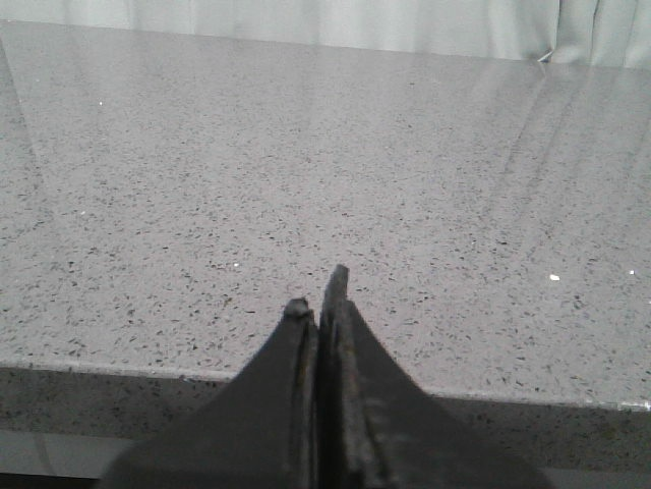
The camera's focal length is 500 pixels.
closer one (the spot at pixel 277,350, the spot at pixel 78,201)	The spot at pixel 277,350
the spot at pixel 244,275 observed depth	239 millimeters
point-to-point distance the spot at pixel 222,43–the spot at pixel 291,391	699 millimeters
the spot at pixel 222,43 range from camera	700 millimeters
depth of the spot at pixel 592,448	192 millimeters
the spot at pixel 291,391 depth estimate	73 millimeters
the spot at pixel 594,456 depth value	194 millimeters
